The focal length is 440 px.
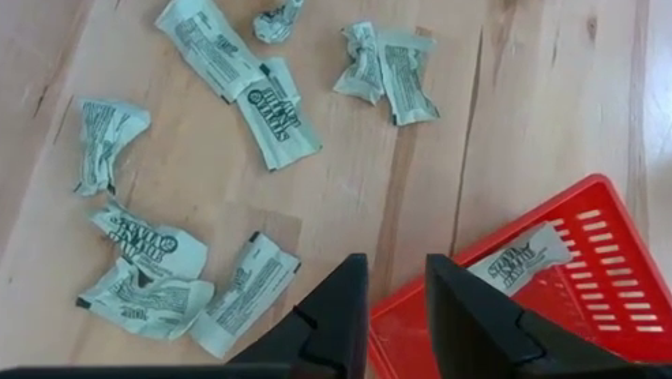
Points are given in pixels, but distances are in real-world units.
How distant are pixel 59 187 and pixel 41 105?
0.043 meters

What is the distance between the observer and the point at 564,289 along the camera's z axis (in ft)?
0.853

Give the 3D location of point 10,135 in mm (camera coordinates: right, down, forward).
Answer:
(-157, -26, 225)

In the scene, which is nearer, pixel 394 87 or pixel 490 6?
pixel 394 87

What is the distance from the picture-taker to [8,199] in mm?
220

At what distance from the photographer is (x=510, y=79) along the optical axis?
11.21 inches

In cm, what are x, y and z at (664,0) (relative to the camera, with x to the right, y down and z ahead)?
(25.0, -14.4, 32.4)

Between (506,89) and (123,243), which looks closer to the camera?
(123,243)

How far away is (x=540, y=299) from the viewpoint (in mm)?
257

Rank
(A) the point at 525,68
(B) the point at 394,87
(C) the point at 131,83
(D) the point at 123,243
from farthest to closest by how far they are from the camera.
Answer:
(A) the point at 525,68 → (B) the point at 394,87 → (C) the point at 131,83 → (D) the point at 123,243

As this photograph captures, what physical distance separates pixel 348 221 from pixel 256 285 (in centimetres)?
6.0

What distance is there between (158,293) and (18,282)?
0.063 meters

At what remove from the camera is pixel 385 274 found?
0.246 meters

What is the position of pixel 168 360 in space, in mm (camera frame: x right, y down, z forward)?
(-81, 83, 219)

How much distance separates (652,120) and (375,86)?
0.675 ft

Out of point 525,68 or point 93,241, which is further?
point 525,68

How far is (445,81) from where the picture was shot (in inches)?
10.85

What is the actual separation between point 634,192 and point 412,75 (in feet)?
0.566

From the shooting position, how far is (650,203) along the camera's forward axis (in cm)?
28.8

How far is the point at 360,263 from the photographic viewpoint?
0.333 ft

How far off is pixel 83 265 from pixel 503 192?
23.2 centimetres

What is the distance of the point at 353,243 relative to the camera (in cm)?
24.6

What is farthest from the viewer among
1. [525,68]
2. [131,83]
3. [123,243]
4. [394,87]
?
[525,68]
